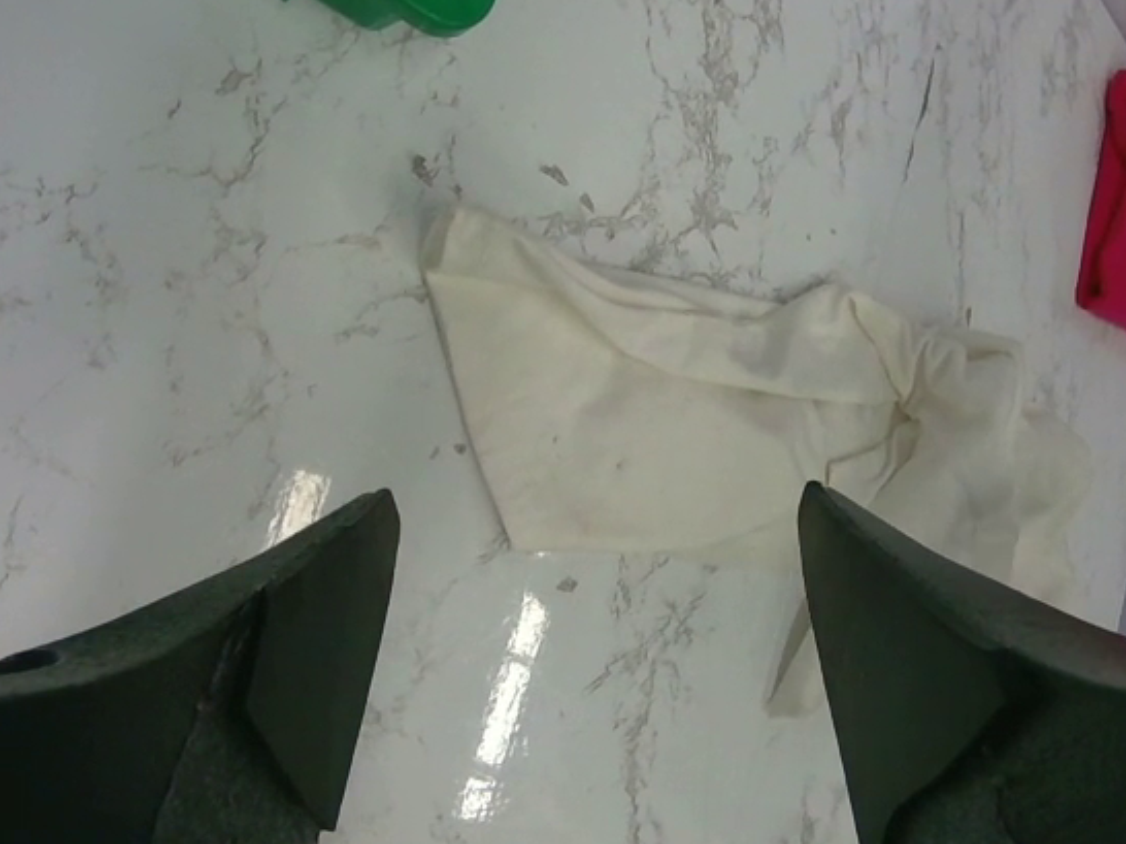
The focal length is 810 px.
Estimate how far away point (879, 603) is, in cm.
10.5
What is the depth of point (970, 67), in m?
0.547
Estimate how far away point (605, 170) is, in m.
0.366
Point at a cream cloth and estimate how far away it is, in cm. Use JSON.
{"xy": [648, 411], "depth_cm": 38.7}
